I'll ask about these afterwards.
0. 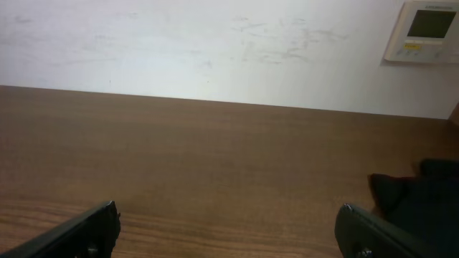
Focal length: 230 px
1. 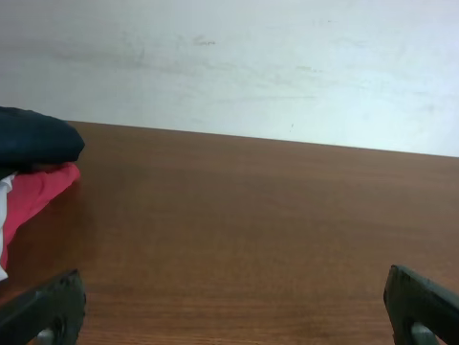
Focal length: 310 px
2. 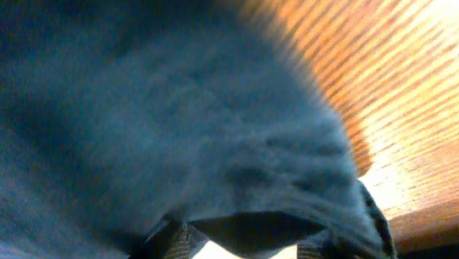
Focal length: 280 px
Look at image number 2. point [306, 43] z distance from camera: 45mm
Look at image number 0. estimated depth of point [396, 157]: 457mm
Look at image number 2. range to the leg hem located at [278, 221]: 89mm
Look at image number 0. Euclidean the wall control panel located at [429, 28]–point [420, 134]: 245mm
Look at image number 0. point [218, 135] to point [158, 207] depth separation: 180mm
